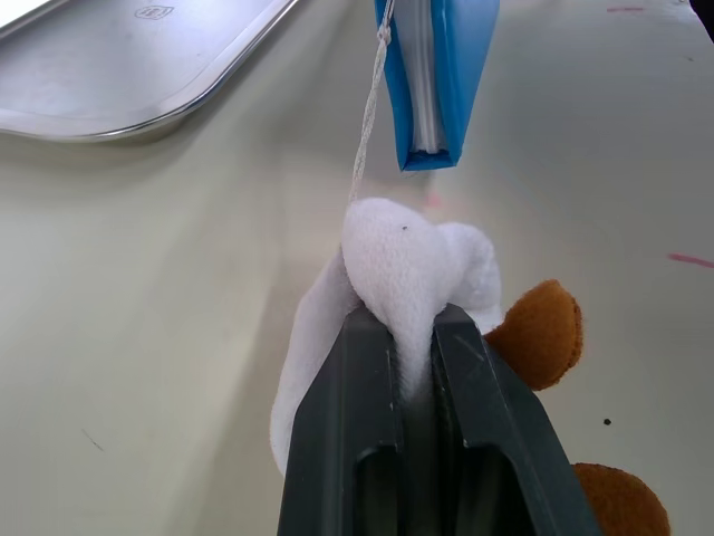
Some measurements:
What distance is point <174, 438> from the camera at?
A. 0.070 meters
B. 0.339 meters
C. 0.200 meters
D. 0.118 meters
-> D
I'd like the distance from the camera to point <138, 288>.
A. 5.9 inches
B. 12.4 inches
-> A
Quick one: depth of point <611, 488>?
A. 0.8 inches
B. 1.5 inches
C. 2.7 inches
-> C
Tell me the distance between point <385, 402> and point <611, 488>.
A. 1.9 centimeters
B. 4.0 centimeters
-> B
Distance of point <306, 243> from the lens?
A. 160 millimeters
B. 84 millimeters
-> A
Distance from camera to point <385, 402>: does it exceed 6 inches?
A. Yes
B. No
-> B
